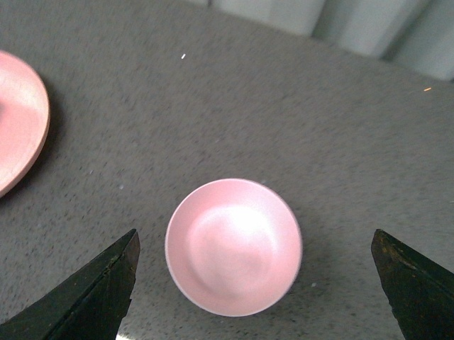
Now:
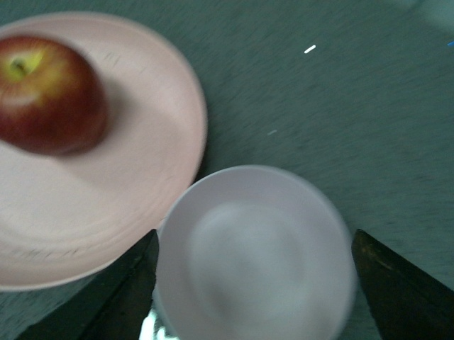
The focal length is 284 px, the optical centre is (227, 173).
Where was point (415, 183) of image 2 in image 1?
[214, 118]
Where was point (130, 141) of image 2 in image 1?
[8, 130]
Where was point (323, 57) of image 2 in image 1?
[150, 51]
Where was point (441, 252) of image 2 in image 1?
[231, 156]
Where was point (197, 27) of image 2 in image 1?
[55, 46]
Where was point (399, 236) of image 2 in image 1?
[203, 152]
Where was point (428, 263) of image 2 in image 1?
[223, 164]
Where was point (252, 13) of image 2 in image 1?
[96, 30]
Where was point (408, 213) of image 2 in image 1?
[210, 137]
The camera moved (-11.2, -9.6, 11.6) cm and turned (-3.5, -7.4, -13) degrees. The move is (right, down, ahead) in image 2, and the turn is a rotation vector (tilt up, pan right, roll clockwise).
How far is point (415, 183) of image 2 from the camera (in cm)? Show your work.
In image 1: (214, 118)
Lens distortion: small
With the camera's turn undone = (214, 118) rotated by (3.5, 7.4, 13) degrees = (265, 102)
Shift in x = 265 - 415 = -150 px
Pixels from centre = 265 - 227 = 38 px
Depth = (focal length × move right - pixels from centre × move ahead) / shift = (284 × (-11.2) - 38 × 11.6) / (-150) = (-3180.8 - 440.8) / (-150) = -3621.6 / (-150) = 24.1 cm
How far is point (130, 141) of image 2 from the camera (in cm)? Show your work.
In image 1: (8, 130)
Lens distortion: small
With the camera's turn undone = (8, 130) rotated by (3.5, 7.4, 13) degrees = (74, 75)
Shift in y = 75 - 141 = -66 px
Pixels from centre = 75 - 173 = -98 px
Depth = (focal length × move down - pixels from centre × move ahead) / shift = (284 × (-9.6) - (-98) × 11.6) / (-66) = (-2726.4 - (-1136.8)) / (-66) = -1589.6 / (-66) = 24.1 cm
